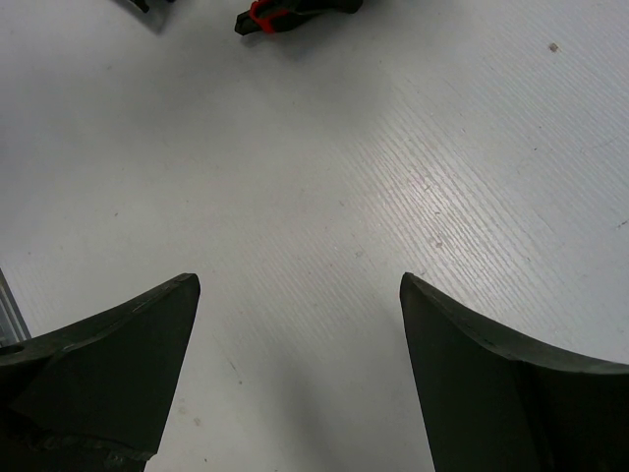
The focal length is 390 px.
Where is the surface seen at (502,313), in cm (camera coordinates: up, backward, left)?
(-4.7, -25.1, -12.3)

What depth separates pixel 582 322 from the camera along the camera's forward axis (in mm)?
238

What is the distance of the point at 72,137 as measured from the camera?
1.196 ft

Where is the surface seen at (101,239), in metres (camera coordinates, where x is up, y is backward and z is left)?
(0.002, -0.341, 0.190)

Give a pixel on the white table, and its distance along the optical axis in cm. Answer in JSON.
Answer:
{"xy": [324, 177], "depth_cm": 29.4}

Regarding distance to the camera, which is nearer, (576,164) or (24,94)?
(576,164)

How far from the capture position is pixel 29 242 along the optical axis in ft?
1.189

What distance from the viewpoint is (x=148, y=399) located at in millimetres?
107

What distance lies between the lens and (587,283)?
0.240m

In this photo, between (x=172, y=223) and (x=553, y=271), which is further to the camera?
(x=172, y=223)

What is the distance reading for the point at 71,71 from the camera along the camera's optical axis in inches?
14.76

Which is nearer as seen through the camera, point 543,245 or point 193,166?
point 543,245

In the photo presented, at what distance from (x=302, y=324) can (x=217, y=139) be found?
168 millimetres

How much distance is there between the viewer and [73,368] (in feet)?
0.242

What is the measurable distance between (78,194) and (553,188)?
1.284 ft

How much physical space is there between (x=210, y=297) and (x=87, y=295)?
0.122 metres

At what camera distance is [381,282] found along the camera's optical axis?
0.274 metres

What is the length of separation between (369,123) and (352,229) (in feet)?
0.268
